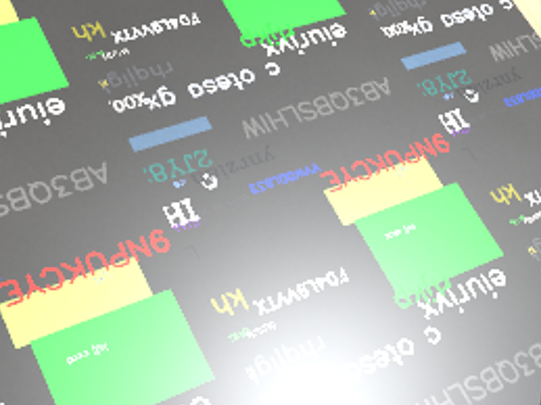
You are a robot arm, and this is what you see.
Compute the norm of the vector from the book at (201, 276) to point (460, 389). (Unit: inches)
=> 1.8 in
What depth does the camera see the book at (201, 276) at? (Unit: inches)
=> 5.4 in
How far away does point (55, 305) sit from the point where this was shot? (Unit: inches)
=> 5.1 in
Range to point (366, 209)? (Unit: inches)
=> 6.0 in
